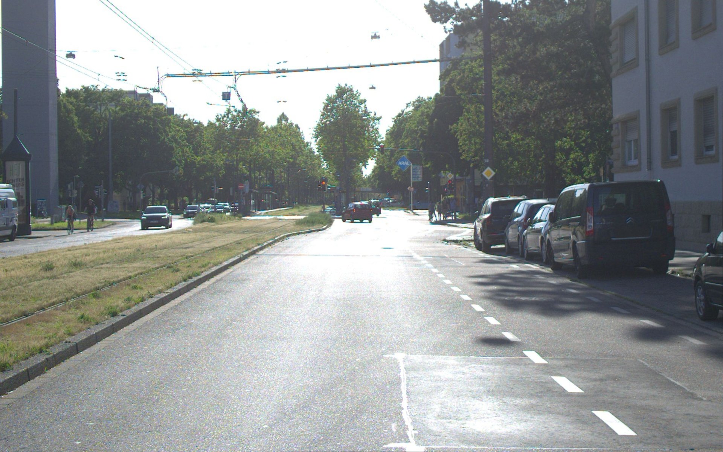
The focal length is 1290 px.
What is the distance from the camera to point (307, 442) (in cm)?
856

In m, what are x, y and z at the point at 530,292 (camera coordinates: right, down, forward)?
(3.02, 1.24, 22.77)

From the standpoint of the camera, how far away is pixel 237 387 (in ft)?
35.9

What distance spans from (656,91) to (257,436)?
3146 centimetres

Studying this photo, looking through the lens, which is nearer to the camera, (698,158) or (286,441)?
(286,441)

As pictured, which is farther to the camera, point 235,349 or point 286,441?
point 235,349

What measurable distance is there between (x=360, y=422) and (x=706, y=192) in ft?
82.5

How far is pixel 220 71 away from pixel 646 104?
2016cm

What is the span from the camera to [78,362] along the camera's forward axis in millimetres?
12540

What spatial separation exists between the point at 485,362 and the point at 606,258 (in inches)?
491

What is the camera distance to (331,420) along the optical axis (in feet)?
30.7

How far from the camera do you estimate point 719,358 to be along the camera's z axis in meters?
13.6

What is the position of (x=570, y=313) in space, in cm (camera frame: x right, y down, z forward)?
(306, 133, 1868)

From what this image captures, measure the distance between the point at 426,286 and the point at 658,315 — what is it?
599 centimetres

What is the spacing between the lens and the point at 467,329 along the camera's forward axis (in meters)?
16.3

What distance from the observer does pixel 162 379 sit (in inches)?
451

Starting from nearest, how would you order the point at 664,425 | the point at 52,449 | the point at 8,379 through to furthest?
the point at 52,449 < the point at 664,425 < the point at 8,379

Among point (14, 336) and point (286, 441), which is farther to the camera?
point (14, 336)

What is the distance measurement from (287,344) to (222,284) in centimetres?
994

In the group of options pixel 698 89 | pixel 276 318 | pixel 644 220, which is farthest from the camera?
pixel 698 89

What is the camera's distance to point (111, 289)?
20457 millimetres

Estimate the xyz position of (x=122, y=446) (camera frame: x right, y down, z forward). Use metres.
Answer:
(-1.53, 1.44, 8.35)

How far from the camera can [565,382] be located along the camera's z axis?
11.6 metres
